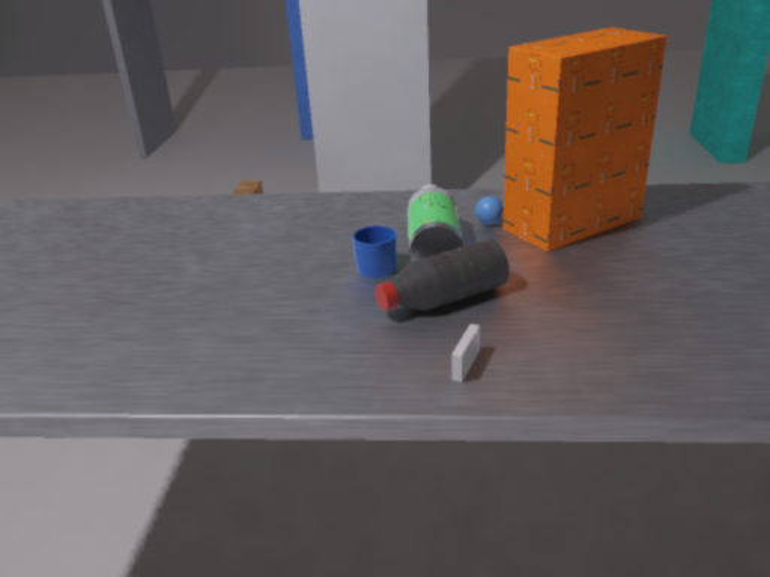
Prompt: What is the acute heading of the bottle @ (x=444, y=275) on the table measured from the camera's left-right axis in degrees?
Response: 28°.

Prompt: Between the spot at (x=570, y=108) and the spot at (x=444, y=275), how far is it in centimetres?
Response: 25.8 centimeters.

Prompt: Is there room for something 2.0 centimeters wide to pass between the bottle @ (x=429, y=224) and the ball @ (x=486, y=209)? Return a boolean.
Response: True

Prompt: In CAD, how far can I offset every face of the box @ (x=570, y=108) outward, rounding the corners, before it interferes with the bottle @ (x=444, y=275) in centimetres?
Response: 10.6 centimeters.

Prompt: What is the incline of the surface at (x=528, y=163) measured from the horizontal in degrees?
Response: 90°.

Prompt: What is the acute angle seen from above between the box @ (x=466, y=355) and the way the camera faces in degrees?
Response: 26°.

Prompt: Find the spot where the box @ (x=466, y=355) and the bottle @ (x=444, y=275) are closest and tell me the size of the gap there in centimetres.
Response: 7.2 centimeters.

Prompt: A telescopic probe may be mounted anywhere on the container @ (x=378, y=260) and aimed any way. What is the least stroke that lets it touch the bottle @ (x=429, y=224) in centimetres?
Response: 1.5 centimeters.

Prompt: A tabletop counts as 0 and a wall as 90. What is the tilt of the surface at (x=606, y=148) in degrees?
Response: 90°.

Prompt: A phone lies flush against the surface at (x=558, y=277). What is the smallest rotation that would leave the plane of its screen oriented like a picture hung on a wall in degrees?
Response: 90°.

